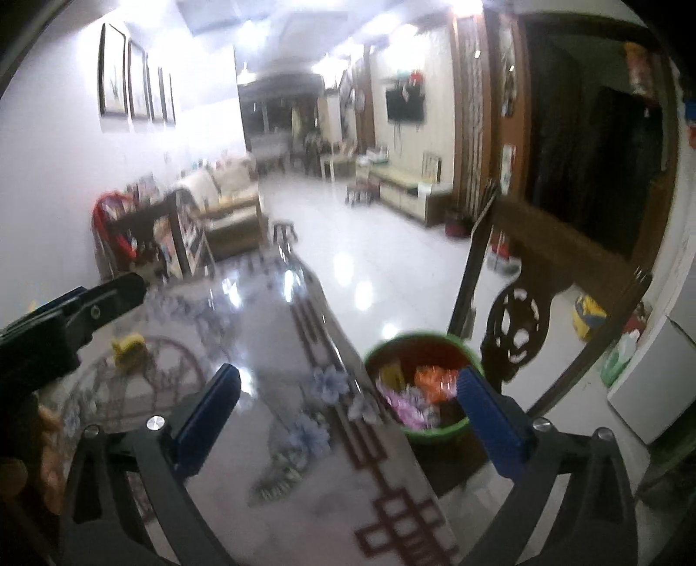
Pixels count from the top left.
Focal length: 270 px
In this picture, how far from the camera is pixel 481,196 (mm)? 2149 mm
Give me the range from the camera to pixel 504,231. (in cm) 50.1 cm
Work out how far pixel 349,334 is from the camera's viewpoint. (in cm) 150.8 cm
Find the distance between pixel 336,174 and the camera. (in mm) 4494 mm
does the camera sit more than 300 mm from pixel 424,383 Yes
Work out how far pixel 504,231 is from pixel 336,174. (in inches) 177.3 in
